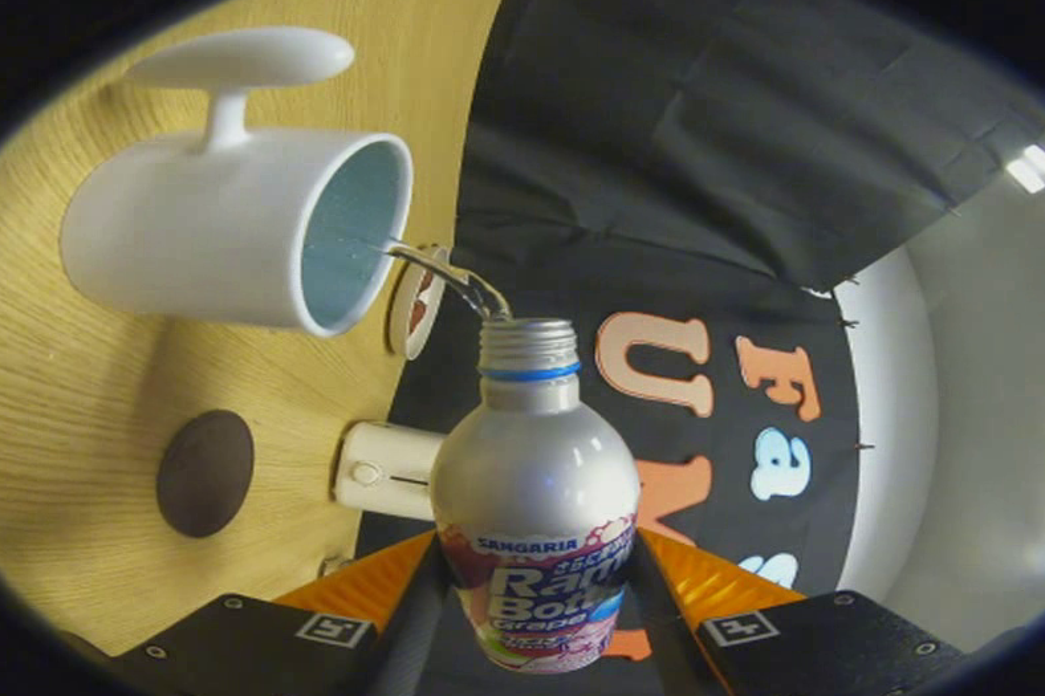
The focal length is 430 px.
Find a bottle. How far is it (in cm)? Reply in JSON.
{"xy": [536, 475], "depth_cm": 10.5}
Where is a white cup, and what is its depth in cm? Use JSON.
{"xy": [230, 227], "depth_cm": 5.1}
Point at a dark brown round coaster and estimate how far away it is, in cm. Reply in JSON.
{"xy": [212, 452], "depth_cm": 19.5}
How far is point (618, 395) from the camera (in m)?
0.891
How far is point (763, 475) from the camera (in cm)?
87.2
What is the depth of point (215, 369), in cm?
18.5
